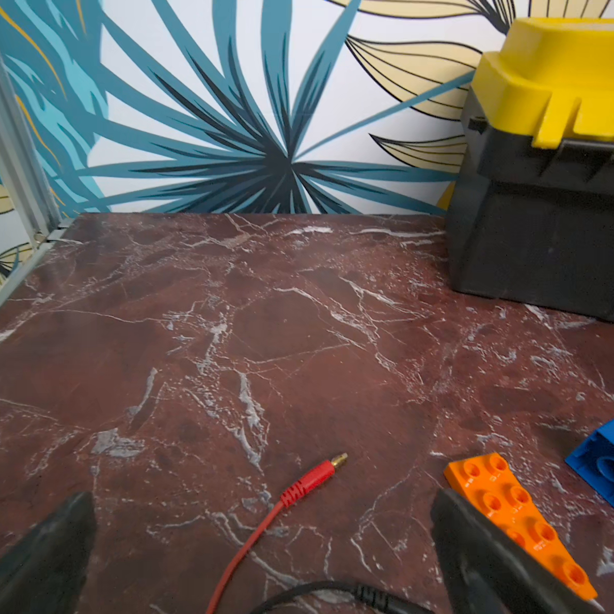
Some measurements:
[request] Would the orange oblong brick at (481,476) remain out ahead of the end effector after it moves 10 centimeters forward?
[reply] no
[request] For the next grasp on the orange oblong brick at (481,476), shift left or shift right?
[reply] right
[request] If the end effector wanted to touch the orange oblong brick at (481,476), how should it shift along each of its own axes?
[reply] right 11.8 centimeters; down 7.0 centimeters; forward 6.5 centimeters
